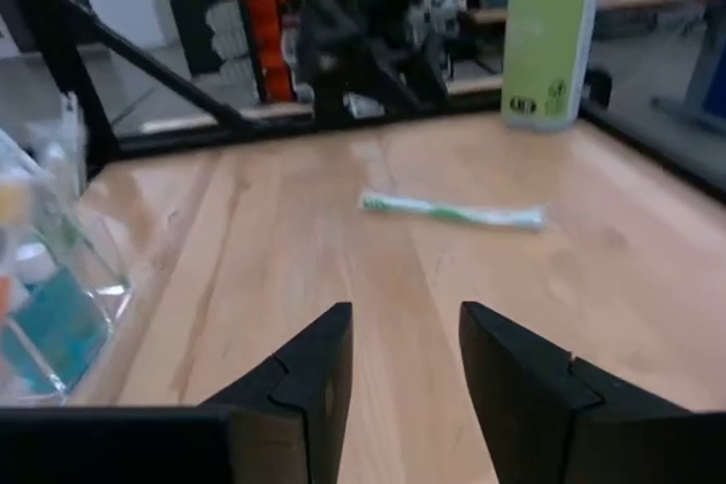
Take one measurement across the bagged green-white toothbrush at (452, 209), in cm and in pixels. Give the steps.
Real size ≈ 19.3 cm
Edges: (360, 200), (543, 219)
Apparent size = √((543 − 360)² + (219 − 200)²) = 184 px
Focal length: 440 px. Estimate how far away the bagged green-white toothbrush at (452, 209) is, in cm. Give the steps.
Depth = focal length × real size ÷ apparent size = 440 × 19.3 ÷ 184 = 46.2 cm
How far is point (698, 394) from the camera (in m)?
0.262
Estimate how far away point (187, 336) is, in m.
0.345
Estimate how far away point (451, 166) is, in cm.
54.8
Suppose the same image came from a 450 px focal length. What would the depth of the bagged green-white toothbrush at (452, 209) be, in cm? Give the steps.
Depth = focal length × real size ÷ apparent size = 450 × 19.3 ÷ 184 = 47.2 cm
